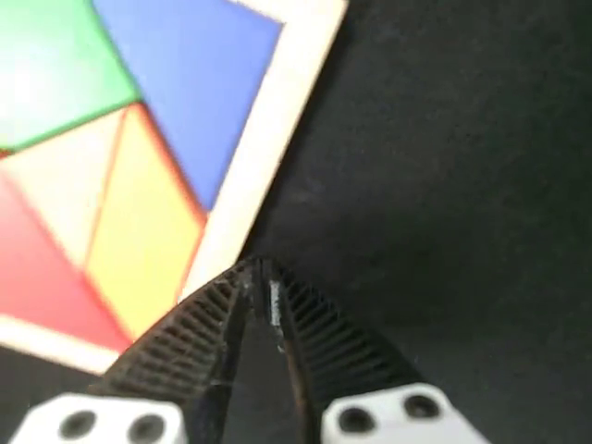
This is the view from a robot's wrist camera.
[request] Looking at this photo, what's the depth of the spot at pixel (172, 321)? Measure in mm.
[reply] The spot at pixel (172, 321) sits about 101 millimeters away.
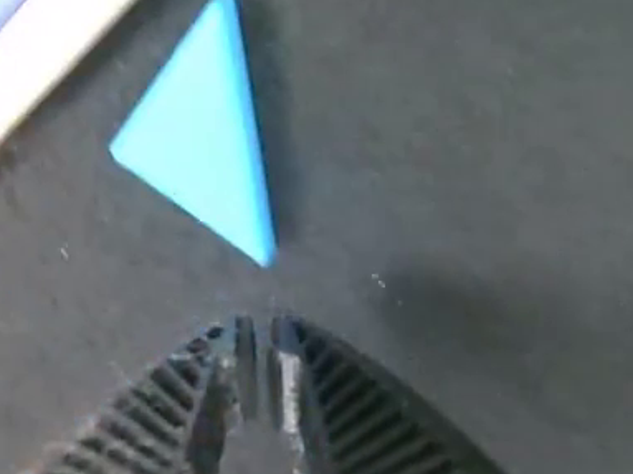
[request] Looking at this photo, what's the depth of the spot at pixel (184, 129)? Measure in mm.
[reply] The spot at pixel (184, 129) sits about 129 millimeters away.
